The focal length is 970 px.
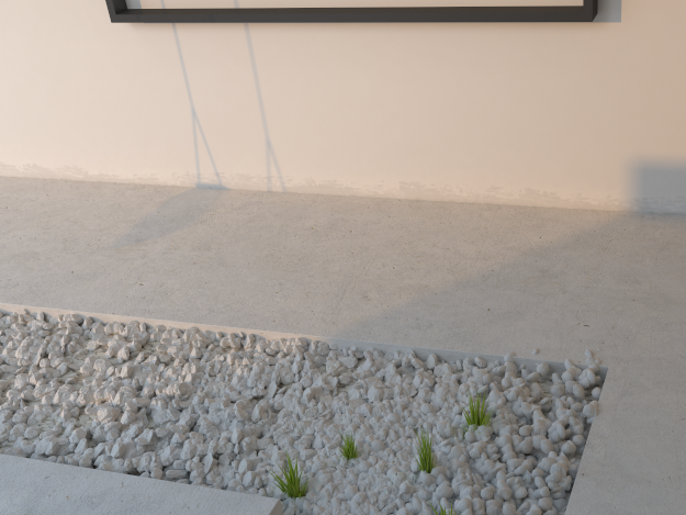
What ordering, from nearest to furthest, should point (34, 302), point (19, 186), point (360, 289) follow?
point (360, 289) → point (34, 302) → point (19, 186)

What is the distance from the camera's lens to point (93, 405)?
3135 millimetres

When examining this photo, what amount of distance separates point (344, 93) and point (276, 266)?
79 cm

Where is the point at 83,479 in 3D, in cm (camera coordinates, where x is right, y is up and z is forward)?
(-70, -60, 264)

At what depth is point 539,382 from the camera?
293 cm

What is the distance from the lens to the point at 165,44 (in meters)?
4.24

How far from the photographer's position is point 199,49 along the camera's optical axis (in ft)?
13.7

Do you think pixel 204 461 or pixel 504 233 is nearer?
pixel 204 461

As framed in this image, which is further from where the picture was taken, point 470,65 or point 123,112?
point 123,112

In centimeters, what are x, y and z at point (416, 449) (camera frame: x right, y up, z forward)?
(20, -54, 267)

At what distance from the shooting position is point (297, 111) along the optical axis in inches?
163

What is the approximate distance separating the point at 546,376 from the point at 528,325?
0.75ft

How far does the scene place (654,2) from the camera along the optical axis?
3385 mm

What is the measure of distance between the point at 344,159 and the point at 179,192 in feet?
2.68

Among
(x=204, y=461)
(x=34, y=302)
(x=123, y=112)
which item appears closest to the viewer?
(x=204, y=461)

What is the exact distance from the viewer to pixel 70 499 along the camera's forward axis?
2.57m

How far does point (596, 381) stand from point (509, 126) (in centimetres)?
130

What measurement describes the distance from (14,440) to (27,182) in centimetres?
208

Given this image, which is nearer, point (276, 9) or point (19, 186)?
point (276, 9)

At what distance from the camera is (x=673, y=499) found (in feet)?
7.62

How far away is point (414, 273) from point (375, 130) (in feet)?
2.52

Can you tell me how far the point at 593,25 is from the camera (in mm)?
3503

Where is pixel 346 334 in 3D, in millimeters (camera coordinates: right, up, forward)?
(11, -256, 3234)
